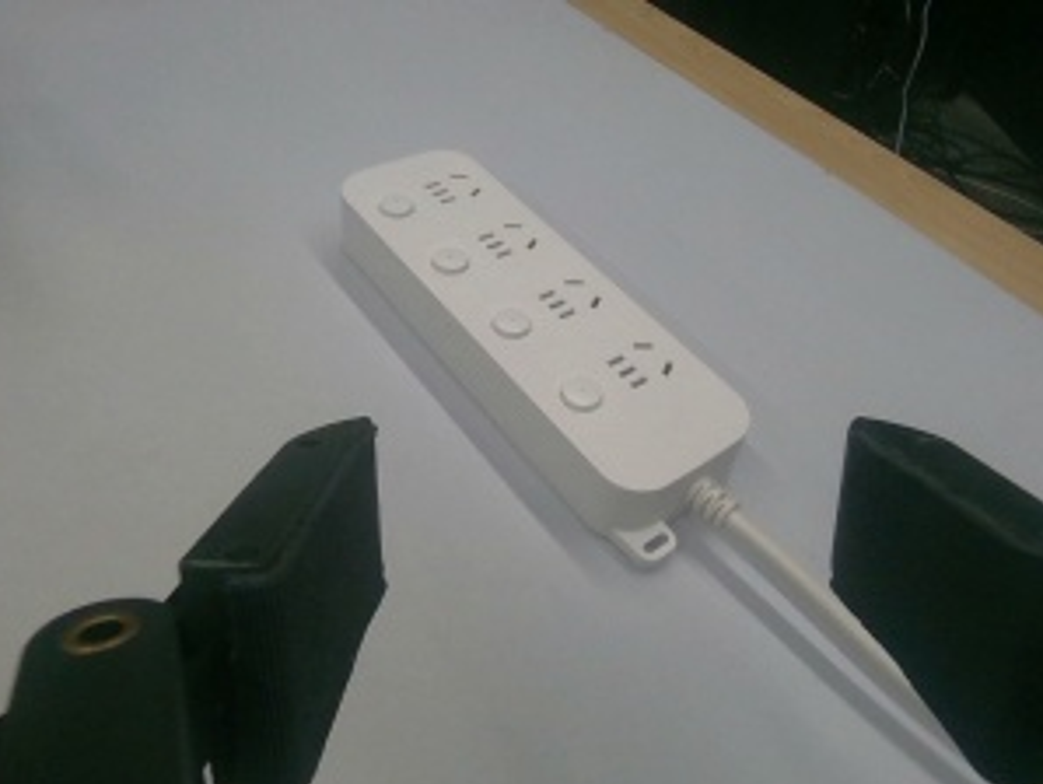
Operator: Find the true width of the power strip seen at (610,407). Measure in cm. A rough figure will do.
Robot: 7 cm, roughly.
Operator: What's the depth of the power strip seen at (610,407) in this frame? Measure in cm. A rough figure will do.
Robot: 27 cm, roughly.
